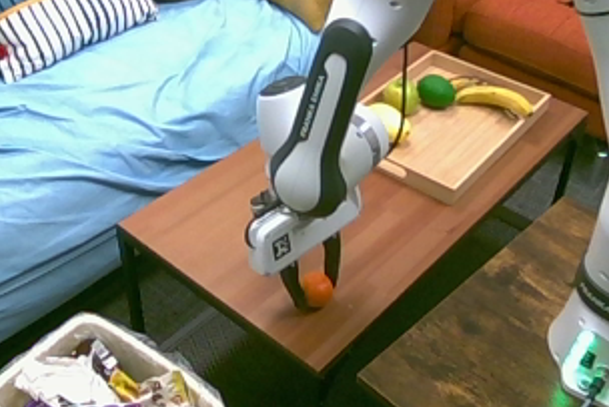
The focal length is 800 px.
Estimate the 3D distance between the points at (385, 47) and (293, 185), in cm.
20.0
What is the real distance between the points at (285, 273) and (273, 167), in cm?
16.8
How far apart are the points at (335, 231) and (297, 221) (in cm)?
8.5
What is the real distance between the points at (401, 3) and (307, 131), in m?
0.182
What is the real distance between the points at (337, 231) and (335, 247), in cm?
2.5
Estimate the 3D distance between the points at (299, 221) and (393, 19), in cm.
36.0
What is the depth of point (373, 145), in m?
1.001
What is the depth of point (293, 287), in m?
1.146
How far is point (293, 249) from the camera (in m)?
1.115
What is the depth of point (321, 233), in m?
1.147
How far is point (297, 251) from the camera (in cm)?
112.1
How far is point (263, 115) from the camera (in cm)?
104.3
